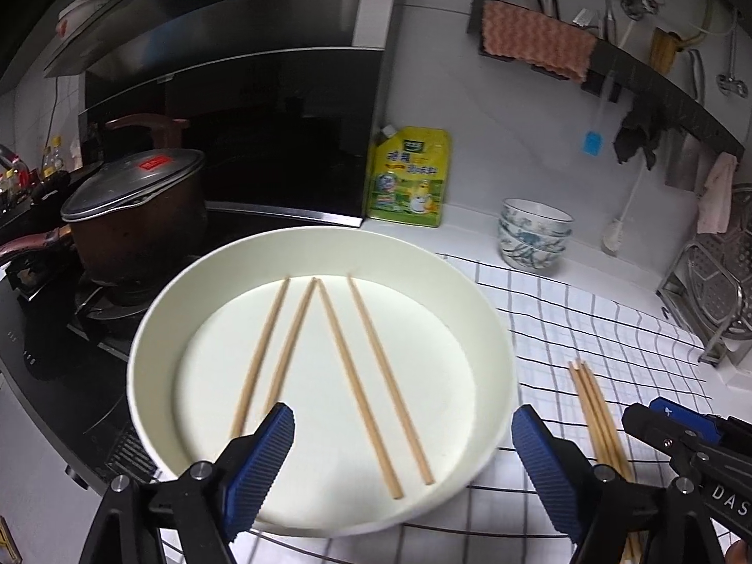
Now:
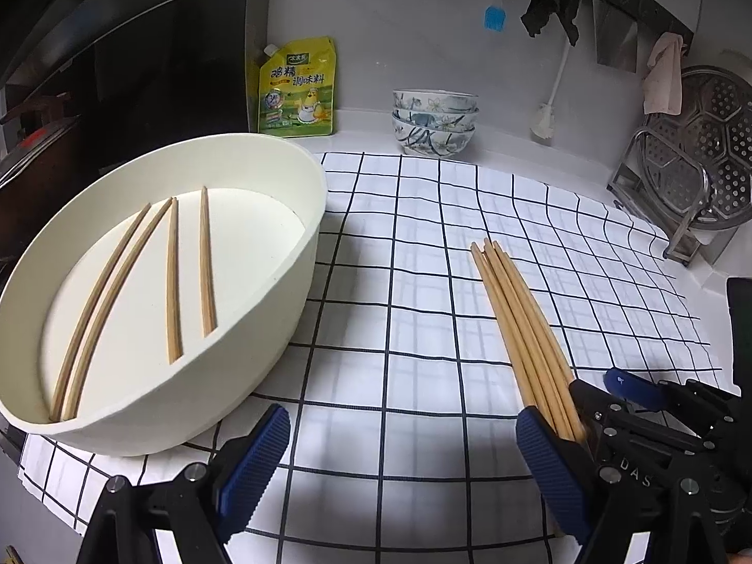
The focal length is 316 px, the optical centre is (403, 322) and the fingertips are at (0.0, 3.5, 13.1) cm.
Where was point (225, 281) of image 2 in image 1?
[405, 385]
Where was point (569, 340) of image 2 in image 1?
[629, 441]
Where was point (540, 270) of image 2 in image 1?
[612, 384]
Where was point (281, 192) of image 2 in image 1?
[433, 303]
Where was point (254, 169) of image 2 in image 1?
[406, 274]
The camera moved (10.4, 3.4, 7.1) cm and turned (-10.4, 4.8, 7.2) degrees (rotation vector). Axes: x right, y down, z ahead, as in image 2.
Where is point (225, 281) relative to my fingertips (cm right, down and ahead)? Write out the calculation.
Match in image 1: (405, 385)
Lens distortion: too large to triangulate
Depth by eye ≈ 18.9 cm
Right of the camera ≈ -12.2 cm
Down from the camera ≈ -2.8 cm
Offset = (right, down, depth) − fingertips = (-12.2, -2.8, 18.9) − (0.0, 3.5, 13.1) = (-12.2, -6.3, 5.8) cm
Between the fingers? no
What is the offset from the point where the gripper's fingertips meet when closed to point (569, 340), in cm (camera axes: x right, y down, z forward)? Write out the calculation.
Match in image 1: (629, 441)
Lens distortion: too large to triangulate
Depth by eye ≈ 23.0 cm
Right of the camera ≈ 13.3 cm
Down from the camera ≈ 1.4 cm
Offset = (right, down, depth) − fingertips = (13.3, 1.4, 23.0) − (0.0, 3.5, 13.1) = (13.3, -2.1, 9.9) cm
Between the fingers? no
